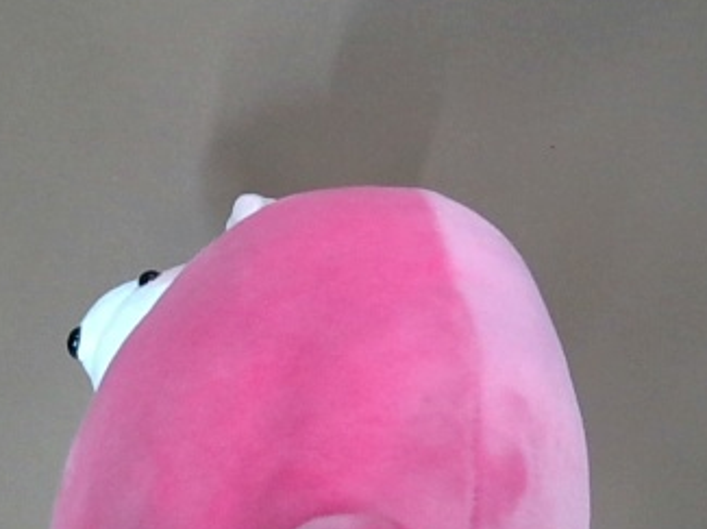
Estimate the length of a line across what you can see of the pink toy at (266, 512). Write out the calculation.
Real size ≈ 11.2 cm
Opposite edges: (55, 512), (586, 512)
Apparent size = 586 − 55 = 531 px
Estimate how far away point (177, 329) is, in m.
0.177
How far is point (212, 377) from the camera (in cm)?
16.7
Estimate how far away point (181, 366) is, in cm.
17.1
